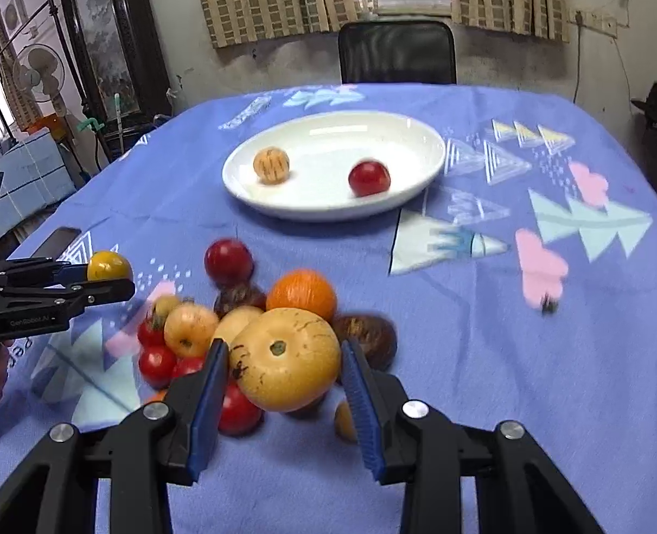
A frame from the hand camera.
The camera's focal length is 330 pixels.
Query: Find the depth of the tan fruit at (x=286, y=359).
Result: 11.7 centimetres
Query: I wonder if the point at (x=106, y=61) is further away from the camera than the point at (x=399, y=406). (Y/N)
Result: Y
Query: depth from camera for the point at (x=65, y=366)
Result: 21.1 centimetres
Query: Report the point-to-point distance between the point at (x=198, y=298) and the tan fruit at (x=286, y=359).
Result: 17.9 centimetres
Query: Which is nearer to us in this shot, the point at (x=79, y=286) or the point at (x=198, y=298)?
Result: the point at (x=79, y=286)
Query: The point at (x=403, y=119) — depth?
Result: 40.8 centimetres
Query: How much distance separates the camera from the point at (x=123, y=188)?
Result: 44.0 centimetres
